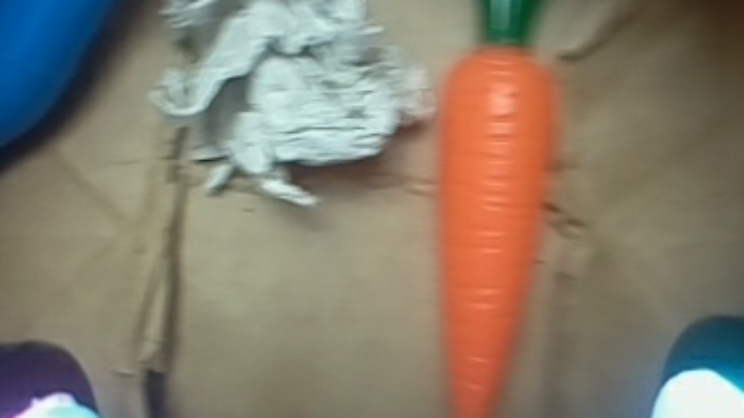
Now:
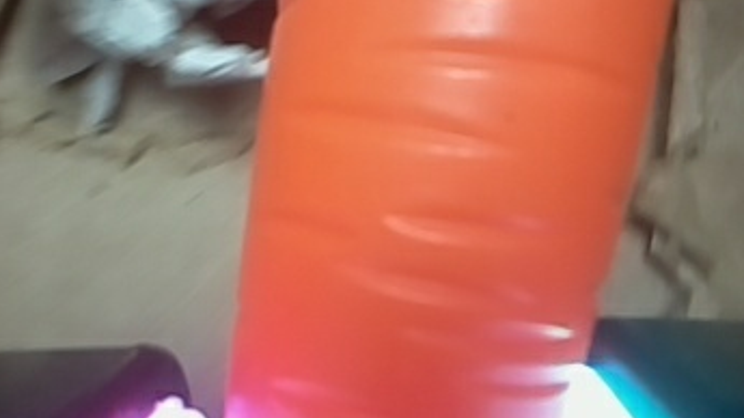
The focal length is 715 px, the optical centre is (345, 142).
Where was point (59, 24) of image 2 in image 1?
[220, 123]
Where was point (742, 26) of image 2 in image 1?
[595, 93]
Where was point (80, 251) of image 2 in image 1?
[244, 244]
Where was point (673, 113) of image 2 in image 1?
[558, 144]
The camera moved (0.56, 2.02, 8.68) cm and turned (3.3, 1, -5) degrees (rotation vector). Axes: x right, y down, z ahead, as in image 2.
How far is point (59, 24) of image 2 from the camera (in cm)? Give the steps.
Same point in image 1: (220, 123)
Lens distortion: small
Without the rotation = (220, 123) rotated by (-3.3, -1, 5) degrees = (207, 153)
Shift in x = 207 - 59 = 148 px
Pixels from centre = 207 - 345 = -138 px
Depth = (focal length · move right - pixels from centre · move ahead) / shift = (715 · 0.56 - (-138) · 8.68) / 148 = (400.4 - (-1197.84)) / 148 = 1598.24 / 148 = 10.8 cm
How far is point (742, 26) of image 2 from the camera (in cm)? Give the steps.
Same point in image 1: (595, 93)
Lens distortion: too large to triangulate
Estimated depth ≈ 10.0 cm
